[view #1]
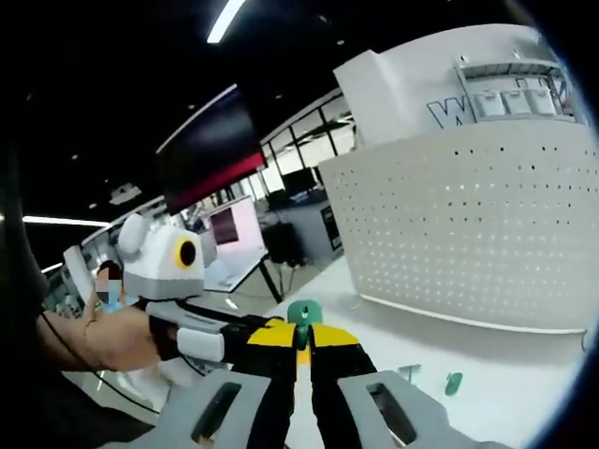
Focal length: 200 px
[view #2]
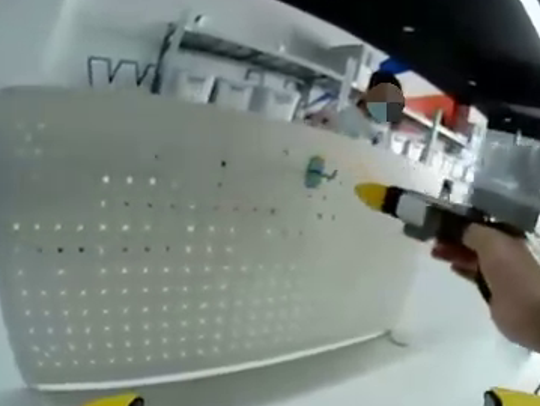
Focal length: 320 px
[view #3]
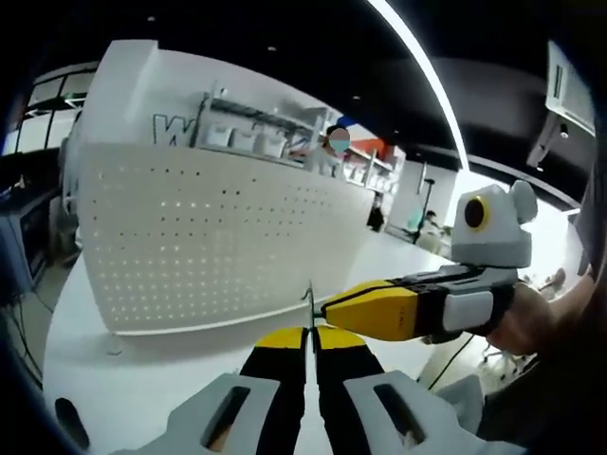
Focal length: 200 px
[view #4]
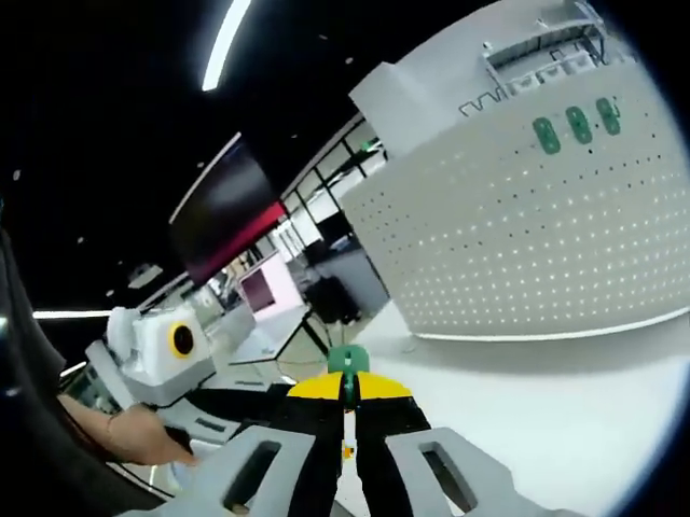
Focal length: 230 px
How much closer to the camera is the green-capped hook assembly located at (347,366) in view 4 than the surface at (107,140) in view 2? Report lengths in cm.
17.1cm
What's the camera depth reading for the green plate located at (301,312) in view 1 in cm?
~12.1cm
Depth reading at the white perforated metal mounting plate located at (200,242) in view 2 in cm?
~37.2cm
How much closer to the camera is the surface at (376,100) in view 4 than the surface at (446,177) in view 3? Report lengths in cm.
192.7cm
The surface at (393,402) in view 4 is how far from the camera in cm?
~7.6cm
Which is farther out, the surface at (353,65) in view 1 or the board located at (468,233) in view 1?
the surface at (353,65) in view 1
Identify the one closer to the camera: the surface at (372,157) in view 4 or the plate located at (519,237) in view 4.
the plate located at (519,237) in view 4
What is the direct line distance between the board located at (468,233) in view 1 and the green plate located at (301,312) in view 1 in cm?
~29.3cm
